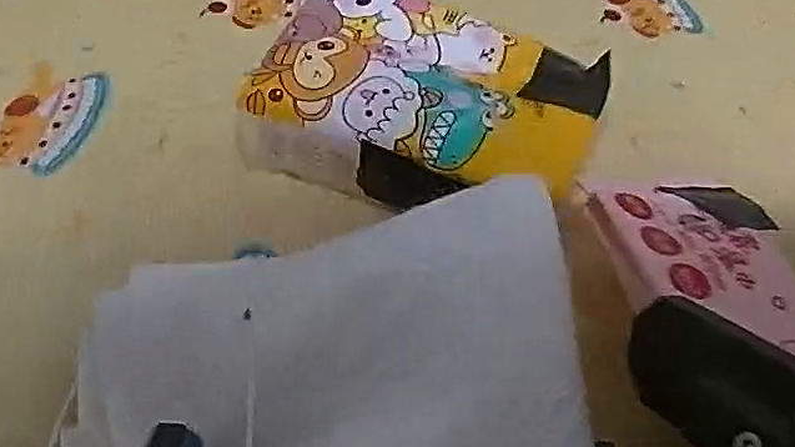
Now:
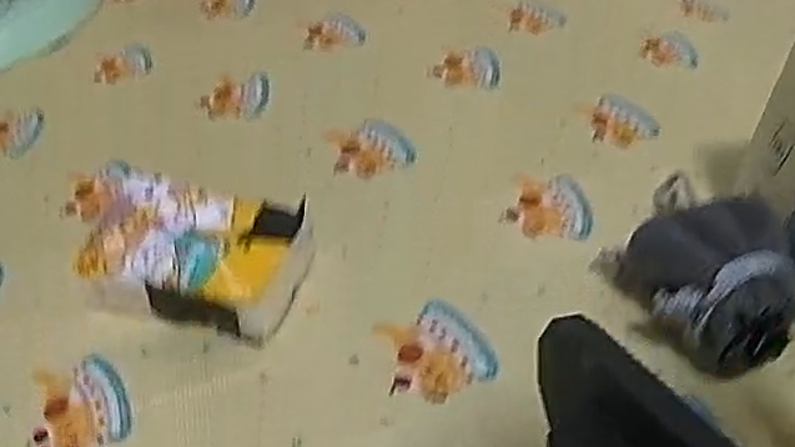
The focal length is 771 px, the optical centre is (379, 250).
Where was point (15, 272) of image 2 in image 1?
[127, 92]
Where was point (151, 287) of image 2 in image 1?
[373, 149]
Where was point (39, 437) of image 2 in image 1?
[156, 375]
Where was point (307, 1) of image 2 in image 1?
out of view
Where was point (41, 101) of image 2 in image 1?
out of view
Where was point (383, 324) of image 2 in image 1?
hidden
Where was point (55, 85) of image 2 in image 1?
out of view
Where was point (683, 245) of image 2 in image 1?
out of view
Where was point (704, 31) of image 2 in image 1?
out of view
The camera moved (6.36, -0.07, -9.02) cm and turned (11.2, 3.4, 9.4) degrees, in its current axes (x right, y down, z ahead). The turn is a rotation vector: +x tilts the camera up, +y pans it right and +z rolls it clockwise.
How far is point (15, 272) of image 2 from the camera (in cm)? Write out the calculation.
Match in image 1: (127, 92)
Lens distortion: too large to triangulate
Estimated depth ≈ 27.8 cm
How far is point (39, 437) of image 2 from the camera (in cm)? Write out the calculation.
Match in image 1: (156, 375)
Lens distortion: too large to triangulate
Estimated depth ≈ 22.2 cm
